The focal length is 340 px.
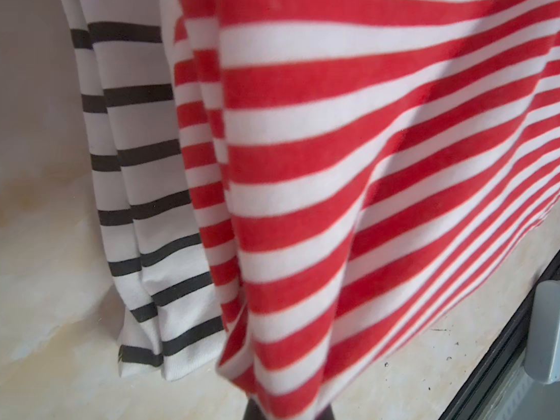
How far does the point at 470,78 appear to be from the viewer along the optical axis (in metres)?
0.082

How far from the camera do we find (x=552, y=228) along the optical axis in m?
0.375

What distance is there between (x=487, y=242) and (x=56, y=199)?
0.153 meters

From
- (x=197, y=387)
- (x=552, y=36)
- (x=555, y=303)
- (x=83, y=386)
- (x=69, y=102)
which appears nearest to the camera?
(x=552, y=36)

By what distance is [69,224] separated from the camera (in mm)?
129

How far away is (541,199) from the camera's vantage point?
0.130 m

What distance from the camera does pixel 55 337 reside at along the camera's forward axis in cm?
13.6

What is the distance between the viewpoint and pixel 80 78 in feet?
0.388

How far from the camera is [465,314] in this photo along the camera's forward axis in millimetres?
311

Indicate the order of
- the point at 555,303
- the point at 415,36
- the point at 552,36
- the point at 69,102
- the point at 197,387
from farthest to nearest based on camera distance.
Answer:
the point at 555,303
the point at 197,387
the point at 69,102
the point at 552,36
the point at 415,36

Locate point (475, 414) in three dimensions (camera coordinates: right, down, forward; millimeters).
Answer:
(206, 200, 365)

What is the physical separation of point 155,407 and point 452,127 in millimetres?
169

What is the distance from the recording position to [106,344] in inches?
5.79

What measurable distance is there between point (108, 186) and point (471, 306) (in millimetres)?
318

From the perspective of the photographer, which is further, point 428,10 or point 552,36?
point 552,36

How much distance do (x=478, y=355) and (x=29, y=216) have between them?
385 millimetres

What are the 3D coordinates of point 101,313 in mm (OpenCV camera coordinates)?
(-74, 40, 143)

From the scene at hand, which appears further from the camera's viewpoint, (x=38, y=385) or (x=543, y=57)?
(x=38, y=385)

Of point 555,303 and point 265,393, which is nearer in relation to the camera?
point 265,393

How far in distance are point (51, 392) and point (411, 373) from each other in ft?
0.827

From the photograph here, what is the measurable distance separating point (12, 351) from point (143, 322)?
0.046m

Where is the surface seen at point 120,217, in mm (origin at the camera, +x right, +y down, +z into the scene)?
(-61, 2, 130)

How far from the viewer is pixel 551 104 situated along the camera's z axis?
10.9cm
